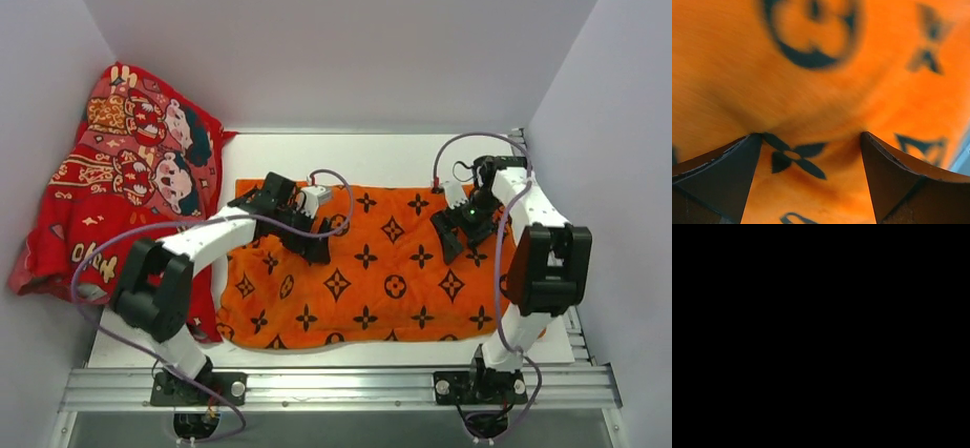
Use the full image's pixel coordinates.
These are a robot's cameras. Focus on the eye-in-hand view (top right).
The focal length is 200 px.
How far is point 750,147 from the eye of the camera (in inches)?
4.93

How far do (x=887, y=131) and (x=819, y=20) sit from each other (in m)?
0.093

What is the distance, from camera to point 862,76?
130mm

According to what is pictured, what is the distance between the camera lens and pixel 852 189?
168mm

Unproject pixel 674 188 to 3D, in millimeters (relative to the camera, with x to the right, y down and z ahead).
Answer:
(-46, 24, 60)

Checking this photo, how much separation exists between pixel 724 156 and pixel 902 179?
8.0 centimetres

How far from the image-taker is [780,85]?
125mm

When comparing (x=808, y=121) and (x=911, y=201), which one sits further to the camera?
(x=808, y=121)

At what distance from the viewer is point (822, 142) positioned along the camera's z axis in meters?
0.146

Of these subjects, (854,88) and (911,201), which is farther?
(854,88)

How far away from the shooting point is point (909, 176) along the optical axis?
7.1 cm

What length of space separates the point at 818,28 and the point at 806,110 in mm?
52

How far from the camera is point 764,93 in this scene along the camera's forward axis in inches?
4.93

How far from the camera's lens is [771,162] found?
0.147m

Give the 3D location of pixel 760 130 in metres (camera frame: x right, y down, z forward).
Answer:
(-0.042, 0.013, 0.136)

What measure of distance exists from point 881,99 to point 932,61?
0.143ft

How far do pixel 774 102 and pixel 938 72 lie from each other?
11.6cm

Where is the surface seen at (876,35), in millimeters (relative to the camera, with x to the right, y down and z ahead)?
(35, -48, 122)

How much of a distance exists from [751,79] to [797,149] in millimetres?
60

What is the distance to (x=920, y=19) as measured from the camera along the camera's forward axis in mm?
123
